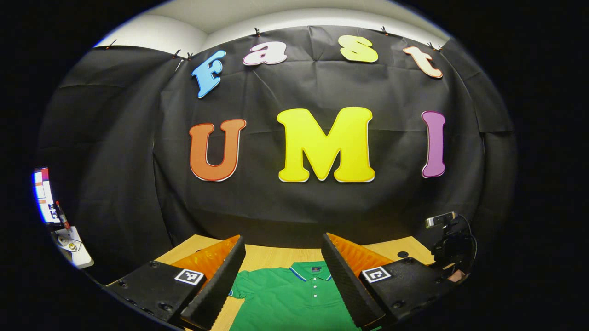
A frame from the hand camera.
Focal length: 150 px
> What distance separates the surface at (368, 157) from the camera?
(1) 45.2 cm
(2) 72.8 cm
1
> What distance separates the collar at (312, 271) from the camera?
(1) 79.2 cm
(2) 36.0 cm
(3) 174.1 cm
2
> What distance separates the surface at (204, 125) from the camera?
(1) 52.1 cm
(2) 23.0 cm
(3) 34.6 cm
1
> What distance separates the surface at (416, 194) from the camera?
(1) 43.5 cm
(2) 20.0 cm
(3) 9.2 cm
1
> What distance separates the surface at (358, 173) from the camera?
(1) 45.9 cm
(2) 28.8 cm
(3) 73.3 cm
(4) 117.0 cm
1
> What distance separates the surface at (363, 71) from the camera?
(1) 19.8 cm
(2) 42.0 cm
2
